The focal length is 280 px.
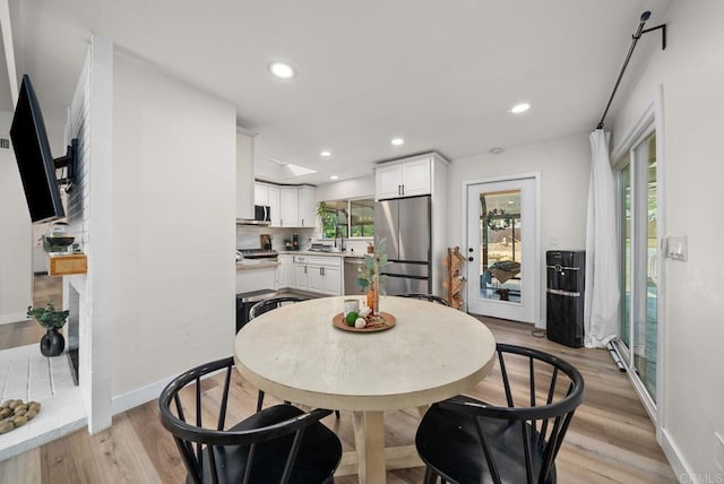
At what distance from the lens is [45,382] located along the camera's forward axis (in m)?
2.15

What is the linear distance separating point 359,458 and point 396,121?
278 cm

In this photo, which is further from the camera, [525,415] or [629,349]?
[629,349]

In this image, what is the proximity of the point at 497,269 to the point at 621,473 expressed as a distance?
2.70m

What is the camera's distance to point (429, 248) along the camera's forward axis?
3.92 meters

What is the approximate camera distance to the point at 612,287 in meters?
2.80

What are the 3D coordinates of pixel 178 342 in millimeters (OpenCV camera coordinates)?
(-1394, 759, 2152)

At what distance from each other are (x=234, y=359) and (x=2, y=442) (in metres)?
1.62

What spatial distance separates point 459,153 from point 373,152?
1.20 meters

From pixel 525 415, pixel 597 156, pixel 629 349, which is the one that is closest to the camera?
pixel 525 415

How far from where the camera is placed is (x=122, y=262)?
187 cm

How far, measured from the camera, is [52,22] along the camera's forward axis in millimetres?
1575

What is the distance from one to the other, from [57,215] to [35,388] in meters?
1.36

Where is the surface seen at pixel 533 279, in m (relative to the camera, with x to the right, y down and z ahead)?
(2.22, 0.49, 3.68)

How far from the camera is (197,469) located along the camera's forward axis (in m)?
0.80

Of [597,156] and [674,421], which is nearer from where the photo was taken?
[674,421]

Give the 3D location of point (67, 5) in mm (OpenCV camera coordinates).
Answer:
(-1529, -1230, 1473)

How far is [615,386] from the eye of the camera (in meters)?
2.24

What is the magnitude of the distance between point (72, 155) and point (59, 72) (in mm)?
581

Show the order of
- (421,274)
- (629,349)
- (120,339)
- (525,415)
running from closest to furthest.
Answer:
(525,415) < (120,339) < (629,349) < (421,274)

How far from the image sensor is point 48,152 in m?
1.70

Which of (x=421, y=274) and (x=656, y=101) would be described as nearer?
(x=656, y=101)

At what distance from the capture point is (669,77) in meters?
1.56
